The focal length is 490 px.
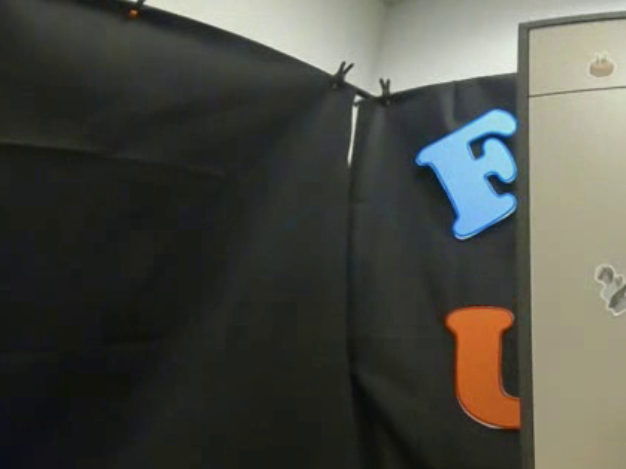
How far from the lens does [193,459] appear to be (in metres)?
0.83

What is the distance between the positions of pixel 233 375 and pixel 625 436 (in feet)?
2.48

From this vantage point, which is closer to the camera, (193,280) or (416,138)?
(193,280)

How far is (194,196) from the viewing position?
100.0 centimetres

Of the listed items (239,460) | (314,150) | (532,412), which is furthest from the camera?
(314,150)

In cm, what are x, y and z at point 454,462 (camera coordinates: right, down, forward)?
(29.8, 60.0, 96.3)

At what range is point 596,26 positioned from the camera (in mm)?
525

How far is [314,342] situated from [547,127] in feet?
2.48

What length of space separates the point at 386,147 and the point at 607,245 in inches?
36.34

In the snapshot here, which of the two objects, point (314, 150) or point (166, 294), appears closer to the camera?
point (166, 294)

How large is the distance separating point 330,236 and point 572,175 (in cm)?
75.3

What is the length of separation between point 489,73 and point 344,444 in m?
1.28

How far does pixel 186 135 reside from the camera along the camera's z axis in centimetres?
101.2

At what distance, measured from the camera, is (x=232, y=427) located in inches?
35.57

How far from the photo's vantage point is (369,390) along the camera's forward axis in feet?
3.72

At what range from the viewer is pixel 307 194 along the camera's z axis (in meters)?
1.18

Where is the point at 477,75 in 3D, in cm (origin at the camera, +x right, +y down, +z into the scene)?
(45.8, -59.7, 142.3)

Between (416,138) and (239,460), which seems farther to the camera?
(416,138)

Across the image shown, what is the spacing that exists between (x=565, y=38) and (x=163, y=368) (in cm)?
89.0

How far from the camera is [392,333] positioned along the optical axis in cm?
113.6

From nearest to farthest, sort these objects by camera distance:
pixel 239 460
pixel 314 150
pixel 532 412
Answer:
pixel 532 412 < pixel 239 460 < pixel 314 150

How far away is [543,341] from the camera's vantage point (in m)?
0.46

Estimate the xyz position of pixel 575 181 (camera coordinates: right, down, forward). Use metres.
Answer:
(0.285, -0.078, 0.479)
